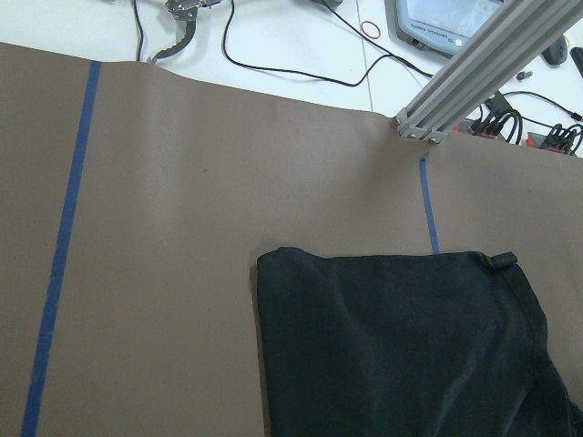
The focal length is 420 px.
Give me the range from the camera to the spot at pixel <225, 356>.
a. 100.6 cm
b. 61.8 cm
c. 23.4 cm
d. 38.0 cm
d.
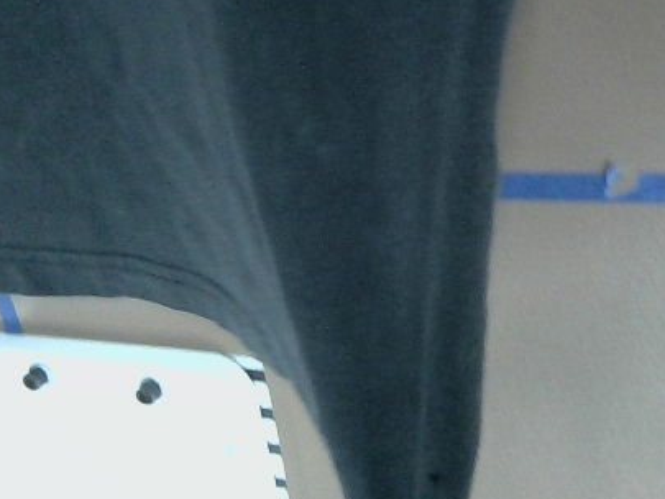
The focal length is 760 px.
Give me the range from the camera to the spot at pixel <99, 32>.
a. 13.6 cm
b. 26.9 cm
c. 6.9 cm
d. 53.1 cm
b.
